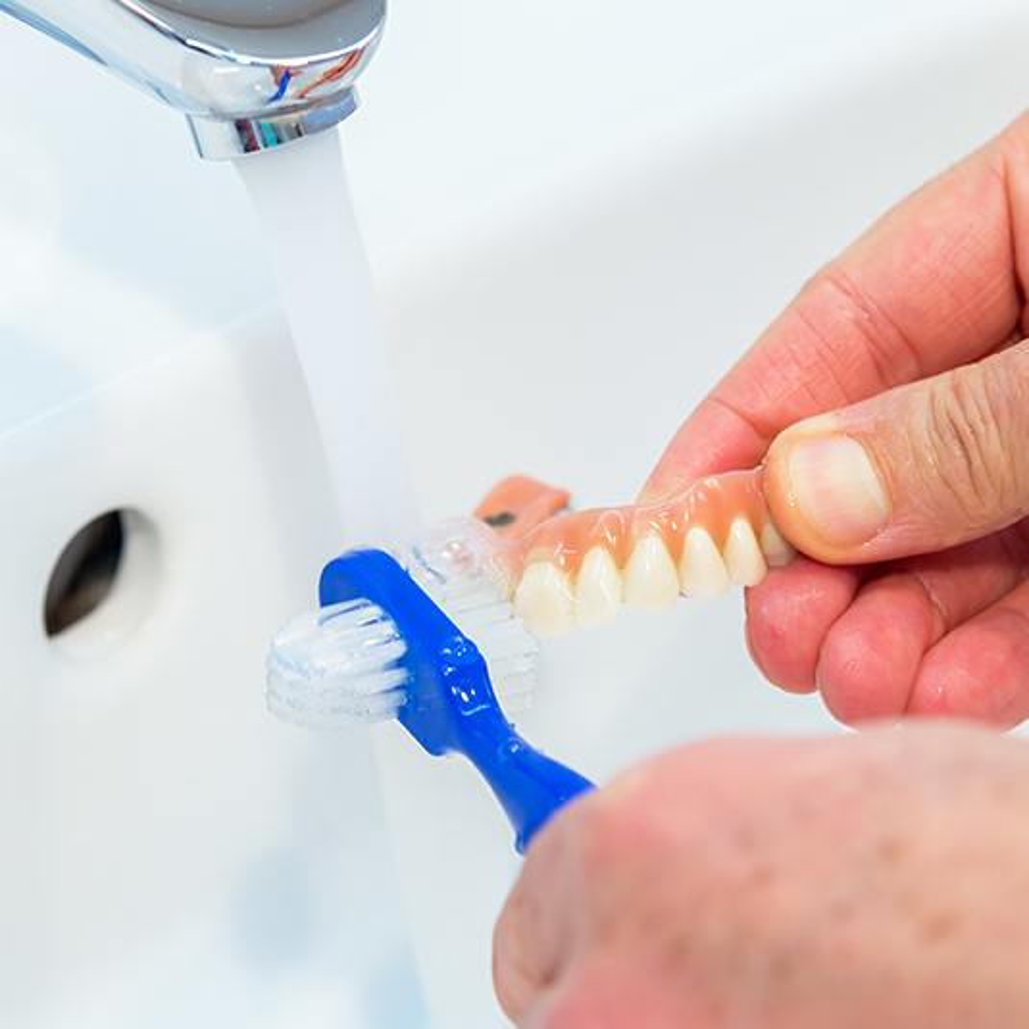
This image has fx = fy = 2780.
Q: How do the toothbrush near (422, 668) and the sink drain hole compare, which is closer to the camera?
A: I'd say the toothbrush.
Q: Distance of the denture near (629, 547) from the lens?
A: It's 16.7in away.
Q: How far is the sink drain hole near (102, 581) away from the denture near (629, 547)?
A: 4.0in or so.
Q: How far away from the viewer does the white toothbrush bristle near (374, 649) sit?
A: The white toothbrush bristle near (374, 649) sits about 16.0in away.
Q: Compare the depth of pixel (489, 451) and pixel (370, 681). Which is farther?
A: Pixel (489, 451) is deeper.
